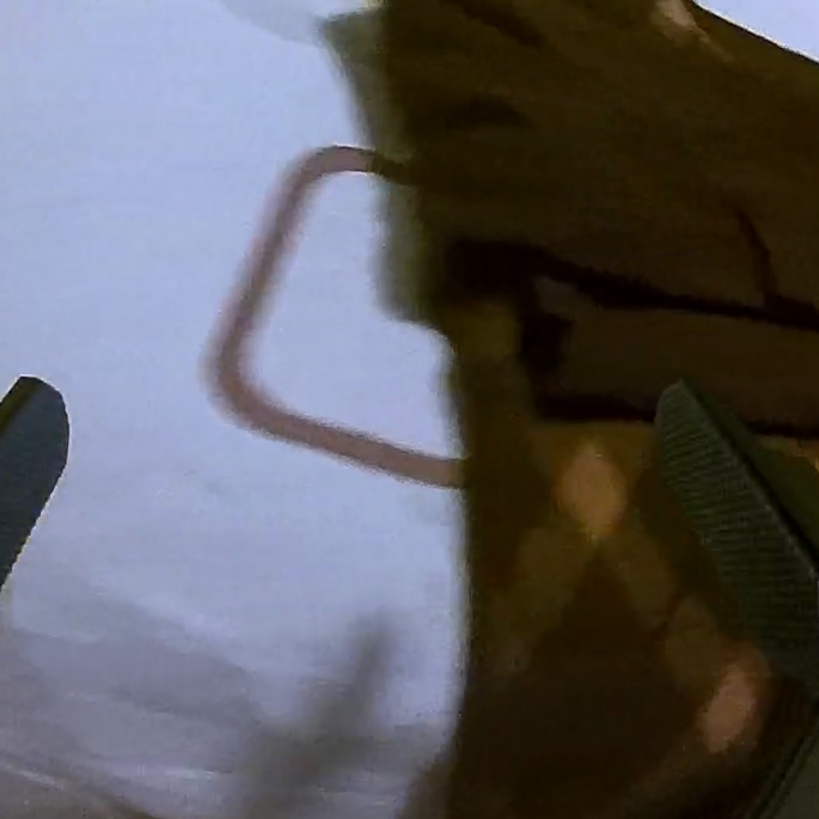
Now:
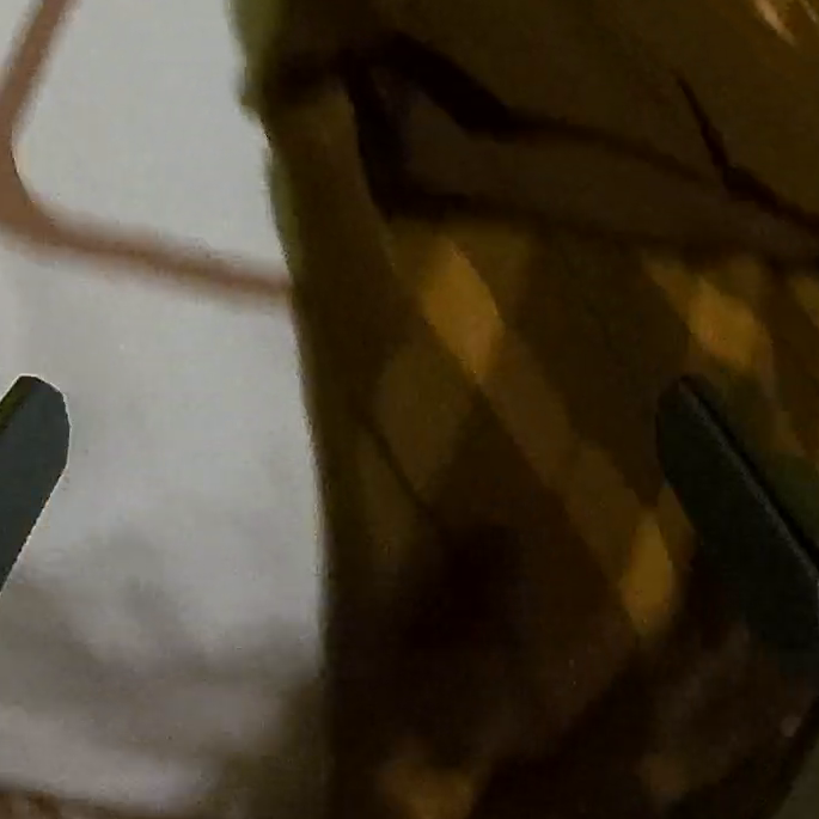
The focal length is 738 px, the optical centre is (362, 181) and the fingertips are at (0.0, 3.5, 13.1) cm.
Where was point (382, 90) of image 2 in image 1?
[546, 305]
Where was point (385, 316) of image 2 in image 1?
[527, 495]
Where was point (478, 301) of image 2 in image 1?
[606, 484]
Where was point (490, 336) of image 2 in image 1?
[613, 511]
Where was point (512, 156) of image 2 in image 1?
[638, 346]
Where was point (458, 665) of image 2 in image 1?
[556, 764]
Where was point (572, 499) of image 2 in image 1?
[668, 640]
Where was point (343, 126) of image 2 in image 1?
[511, 343]
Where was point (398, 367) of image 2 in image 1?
[535, 534]
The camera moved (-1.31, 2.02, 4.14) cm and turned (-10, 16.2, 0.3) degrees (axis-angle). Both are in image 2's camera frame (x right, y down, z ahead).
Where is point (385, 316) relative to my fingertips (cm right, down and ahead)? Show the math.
In image 1: (527, 495)
Lens distortion: too large to triangulate
Depth ≈ 14.2 cm
Right of the camera = (x − centre x) × depth ÷ focal length = (385 − 362) × 14.2 ÷ 738 = 0.4 cm
Down from the camera = (y − centre y) × depth ÷ focal length = (316 − 181) × 14.2 ÷ 738 = 2.6 cm
Offset = (right, down, depth) − fingertips = (0.4, 2.6, 14.2) − (0.0, 3.5, 13.1) = (0.4, -0.9, 1.1) cm
Would closing now pinch that exact spot? maybe
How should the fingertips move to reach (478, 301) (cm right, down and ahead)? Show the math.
In image 1: (606, 484)
Lens distortion: too large to triangulate
Depth ≈ 15.2 cm
Right of the camera = (x − centre x) × depth ÷ focal length = (478 − 362) × 15.2 ÷ 738 = 2.4 cm
Down from the camera = (y − centre y) × depth ÷ focal length = (301 − 181) × 15.2 ÷ 738 = 2.5 cm
Offset = (right, down, depth) − fingertips = (2.4, 2.5, 15.2) − (0.0, 3.5, 13.1) = (2.4, -1.0, 2.1) cm
Would closing now pinch that exact spot? no
